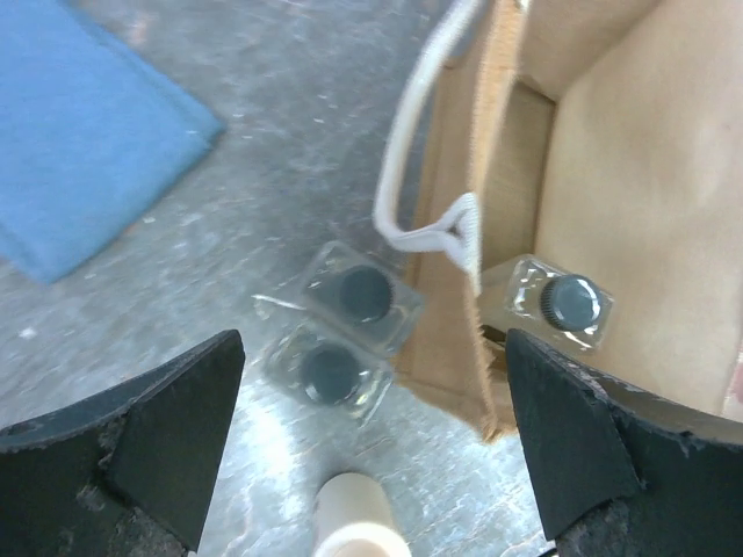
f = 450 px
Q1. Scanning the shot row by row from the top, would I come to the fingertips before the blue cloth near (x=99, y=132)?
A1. no

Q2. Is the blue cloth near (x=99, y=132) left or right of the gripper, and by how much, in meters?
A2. 0.246m left

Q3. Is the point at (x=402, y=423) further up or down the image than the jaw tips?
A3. down

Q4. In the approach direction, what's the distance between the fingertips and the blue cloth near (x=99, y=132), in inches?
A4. 10.9in

